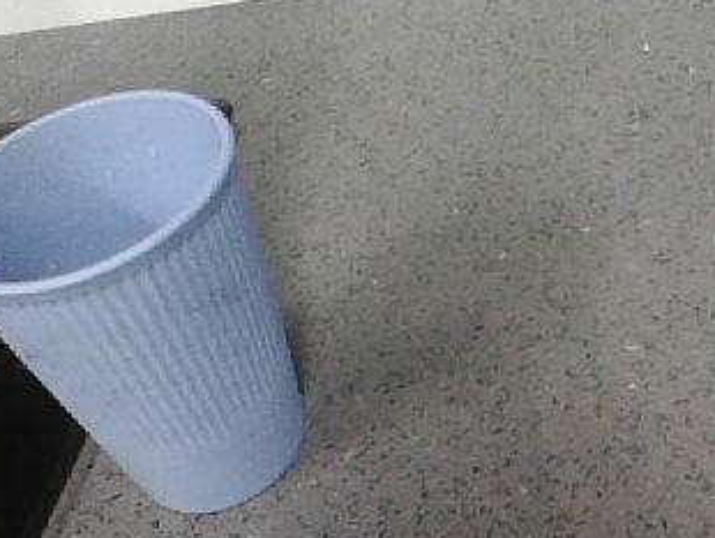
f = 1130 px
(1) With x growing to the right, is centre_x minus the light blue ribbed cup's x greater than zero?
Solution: yes
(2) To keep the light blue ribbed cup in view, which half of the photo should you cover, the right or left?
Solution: right
